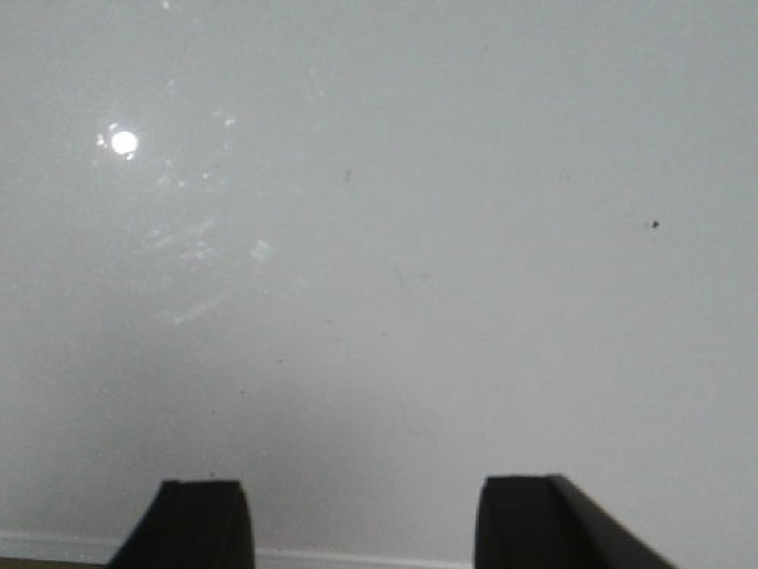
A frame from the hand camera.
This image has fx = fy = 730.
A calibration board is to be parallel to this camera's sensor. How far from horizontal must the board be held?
22 degrees.
